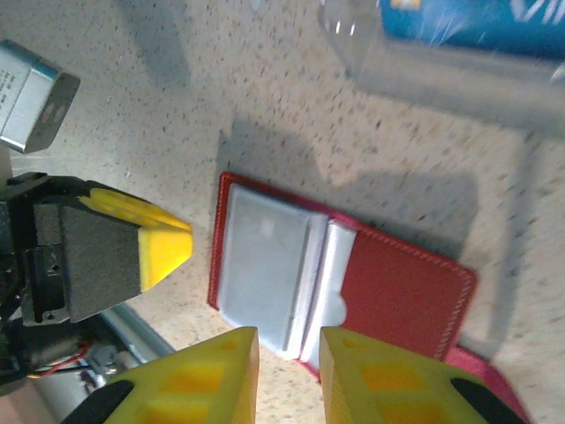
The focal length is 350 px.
(1) To center the gripper on the blue credit card, go left or right?
Solution: right
(2) How far must I translate sideways so my jaws align with the red cover seen at column 407, row 295, in cm? Round it.
Solution: 6 centimeters to the right
(3) What is the projected distance from the fingertips to the red cover seen at column 407, row 295 along the approach direction, in cm? Round it.
Solution: 6 centimeters
